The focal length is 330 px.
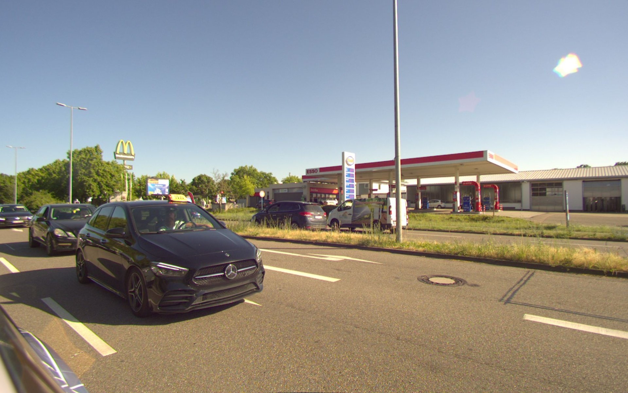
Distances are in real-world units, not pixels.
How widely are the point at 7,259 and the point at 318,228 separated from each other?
10.2 metres

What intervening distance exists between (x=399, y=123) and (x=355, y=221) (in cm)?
976

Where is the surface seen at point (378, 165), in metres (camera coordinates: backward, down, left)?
(-38.35, -3.44, -8.13)

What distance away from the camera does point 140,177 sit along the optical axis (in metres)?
78.3

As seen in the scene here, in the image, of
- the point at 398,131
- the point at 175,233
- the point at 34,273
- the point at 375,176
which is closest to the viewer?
the point at 175,233

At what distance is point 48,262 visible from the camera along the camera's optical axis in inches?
328

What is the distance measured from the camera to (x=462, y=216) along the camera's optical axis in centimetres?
2972

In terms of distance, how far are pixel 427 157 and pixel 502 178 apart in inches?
1047

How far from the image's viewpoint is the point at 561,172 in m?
50.0

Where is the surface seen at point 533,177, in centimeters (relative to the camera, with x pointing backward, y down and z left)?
(-5002, -269, -3444)

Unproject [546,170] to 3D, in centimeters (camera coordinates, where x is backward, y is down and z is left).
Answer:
(-5421, -396, -3939)

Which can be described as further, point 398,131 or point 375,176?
point 375,176

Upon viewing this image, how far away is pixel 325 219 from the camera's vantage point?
14509 mm

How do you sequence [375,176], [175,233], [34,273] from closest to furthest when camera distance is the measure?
[175,233] < [34,273] < [375,176]

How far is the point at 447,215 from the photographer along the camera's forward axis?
30736 mm

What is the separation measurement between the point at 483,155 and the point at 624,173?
27212mm

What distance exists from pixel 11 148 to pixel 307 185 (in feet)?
153

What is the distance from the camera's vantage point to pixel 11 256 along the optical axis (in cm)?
951

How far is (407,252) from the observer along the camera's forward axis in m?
8.91

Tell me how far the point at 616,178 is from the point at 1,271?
190 feet

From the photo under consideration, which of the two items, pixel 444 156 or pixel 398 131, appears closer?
pixel 398 131

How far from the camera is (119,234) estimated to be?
465cm
